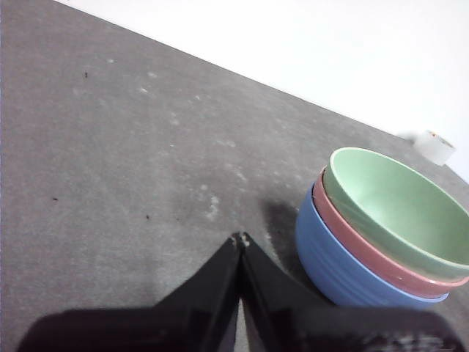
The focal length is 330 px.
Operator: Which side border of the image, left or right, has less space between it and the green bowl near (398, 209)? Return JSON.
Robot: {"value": "right"}
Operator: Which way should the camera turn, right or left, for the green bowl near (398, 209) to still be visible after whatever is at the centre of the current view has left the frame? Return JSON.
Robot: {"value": "right"}
